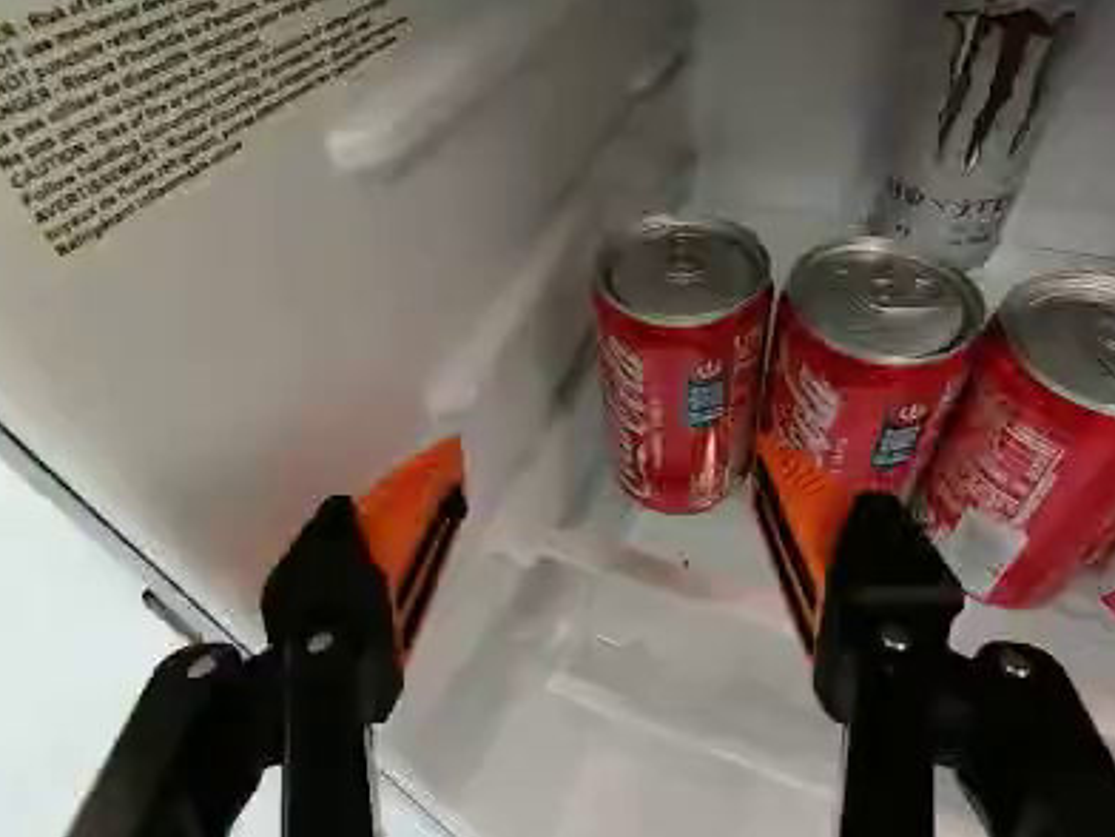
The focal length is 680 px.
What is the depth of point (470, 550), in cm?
25.6
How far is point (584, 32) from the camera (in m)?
0.247
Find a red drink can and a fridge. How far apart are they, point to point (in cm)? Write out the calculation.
Red drink can: pixel (880, 325), depth ~ 19.0 cm
Fridge: pixel (211, 101), depth ~ 11.8 cm
Offset across the image ~ 15.0 cm
Depth offset = 19.0 - 11.8 = 7.2 cm
Distance = sqrt(offset across the image**2 + depth offset**2) = sqrt(15.0**2 + 7.2**2) = 16.6 cm
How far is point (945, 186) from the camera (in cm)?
32.2
